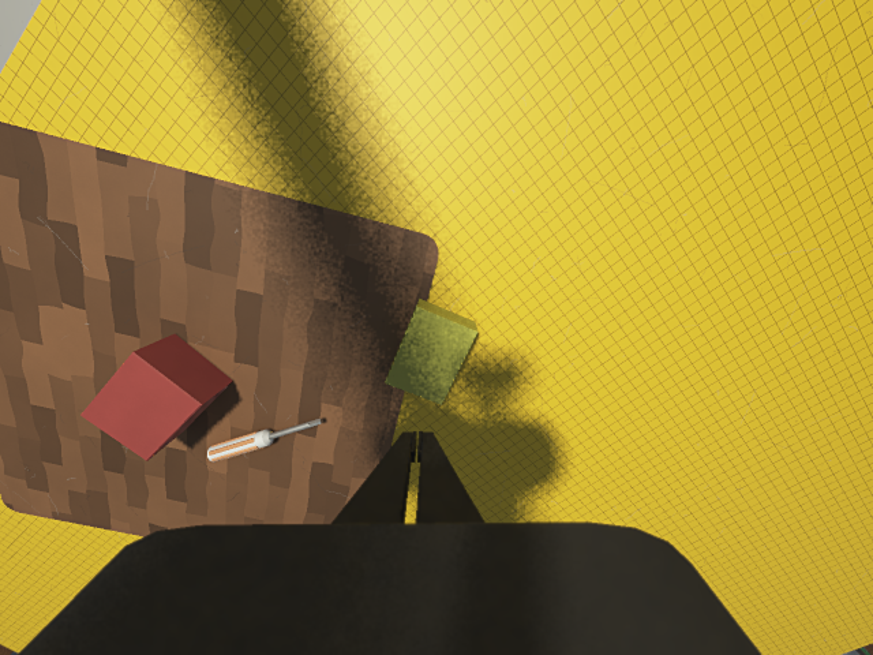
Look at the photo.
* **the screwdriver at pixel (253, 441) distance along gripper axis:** 89 millimetres.
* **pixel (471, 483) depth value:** 282 millimetres.
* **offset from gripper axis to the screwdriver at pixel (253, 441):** Left: 137 millimetres; down: 68 millimetres.
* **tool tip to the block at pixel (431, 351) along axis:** 74 millimetres.
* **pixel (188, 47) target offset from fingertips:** Left: 133 millimetres; up: 191 millimetres; forward: 93 millimetres.
